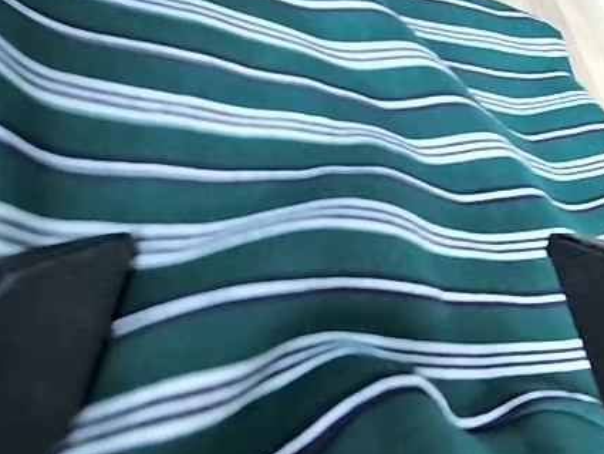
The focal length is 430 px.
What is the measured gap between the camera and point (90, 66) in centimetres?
11.7

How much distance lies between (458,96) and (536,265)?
7.4 cm

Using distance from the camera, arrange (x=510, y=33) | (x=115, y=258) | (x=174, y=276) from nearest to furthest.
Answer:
(x=115, y=258), (x=174, y=276), (x=510, y=33)

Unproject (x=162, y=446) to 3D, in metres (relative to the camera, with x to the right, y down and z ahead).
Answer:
(-0.029, 0.046, 0.093)

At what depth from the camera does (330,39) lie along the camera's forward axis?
0.163 meters

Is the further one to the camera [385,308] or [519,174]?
[519,174]

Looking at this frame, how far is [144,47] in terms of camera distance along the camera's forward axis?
0.126 meters

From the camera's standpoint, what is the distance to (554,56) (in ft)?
0.810

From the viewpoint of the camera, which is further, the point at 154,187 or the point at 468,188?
the point at 468,188

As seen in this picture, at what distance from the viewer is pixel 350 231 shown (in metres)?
0.132

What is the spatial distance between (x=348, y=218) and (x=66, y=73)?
0.290 feet

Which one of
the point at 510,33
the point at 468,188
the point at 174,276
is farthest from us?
the point at 510,33

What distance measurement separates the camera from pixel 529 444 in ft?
0.413

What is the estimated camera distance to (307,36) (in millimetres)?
158

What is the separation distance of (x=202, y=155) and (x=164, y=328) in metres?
0.049

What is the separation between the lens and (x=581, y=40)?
0.307m

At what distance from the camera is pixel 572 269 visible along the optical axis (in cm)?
8.6

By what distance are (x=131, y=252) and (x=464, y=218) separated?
11.7cm

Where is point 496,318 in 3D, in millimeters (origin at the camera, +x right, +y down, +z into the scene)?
(66, 31, 148)

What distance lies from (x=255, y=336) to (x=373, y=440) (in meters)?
0.036

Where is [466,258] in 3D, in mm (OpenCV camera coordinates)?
(59, 11, 154)
